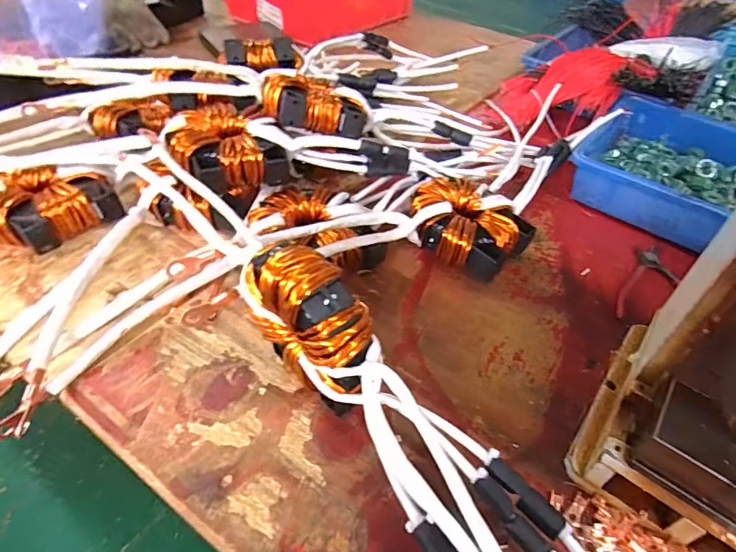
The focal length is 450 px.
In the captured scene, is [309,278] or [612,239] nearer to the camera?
[309,278]

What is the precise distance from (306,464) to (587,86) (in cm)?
74.0

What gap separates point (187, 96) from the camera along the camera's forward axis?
610mm

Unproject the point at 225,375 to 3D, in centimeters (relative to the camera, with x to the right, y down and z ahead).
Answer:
(-13.2, 9.3, 43.7)

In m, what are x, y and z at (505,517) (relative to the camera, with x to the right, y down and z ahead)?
(0.093, 0.162, 0.291)

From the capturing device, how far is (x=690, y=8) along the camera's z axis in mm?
928

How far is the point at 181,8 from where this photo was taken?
3.402ft

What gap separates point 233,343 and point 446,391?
21.7 centimetres

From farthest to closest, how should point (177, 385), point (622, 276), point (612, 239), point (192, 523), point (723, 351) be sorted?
point (612, 239) > point (622, 276) > point (177, 385) > point (192, 523) > point (723, 351)

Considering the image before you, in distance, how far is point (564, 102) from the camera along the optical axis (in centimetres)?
74.9

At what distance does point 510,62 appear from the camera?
994 mm

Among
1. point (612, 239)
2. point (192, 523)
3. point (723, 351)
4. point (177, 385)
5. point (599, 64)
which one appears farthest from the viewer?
point (599, 64)

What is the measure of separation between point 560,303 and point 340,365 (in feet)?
0.997

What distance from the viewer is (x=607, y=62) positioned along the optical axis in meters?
0.731

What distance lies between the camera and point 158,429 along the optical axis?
401 millimetres

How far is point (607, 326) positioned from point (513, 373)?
138mm

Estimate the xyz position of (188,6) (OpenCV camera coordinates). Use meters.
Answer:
(-0.396, -0.605, 1.051)

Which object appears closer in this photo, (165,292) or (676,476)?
(676,476)

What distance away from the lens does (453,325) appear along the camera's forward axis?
0.481 m

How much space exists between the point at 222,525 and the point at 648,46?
104.1 centimetres

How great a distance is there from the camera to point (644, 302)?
496 millimetres

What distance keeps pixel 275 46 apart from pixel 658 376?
0.684 metres

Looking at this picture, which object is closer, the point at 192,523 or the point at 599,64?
the point at 192,523
